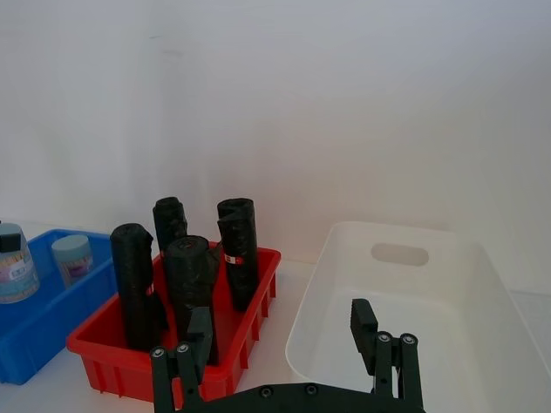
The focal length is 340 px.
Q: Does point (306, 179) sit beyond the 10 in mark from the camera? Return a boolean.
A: true
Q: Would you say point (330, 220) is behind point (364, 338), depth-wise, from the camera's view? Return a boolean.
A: true
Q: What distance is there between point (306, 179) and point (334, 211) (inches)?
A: 2.8 in
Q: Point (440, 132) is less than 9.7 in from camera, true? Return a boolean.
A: false
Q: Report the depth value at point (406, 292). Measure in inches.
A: 19.9 in
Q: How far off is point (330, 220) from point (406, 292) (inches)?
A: 6.4 in
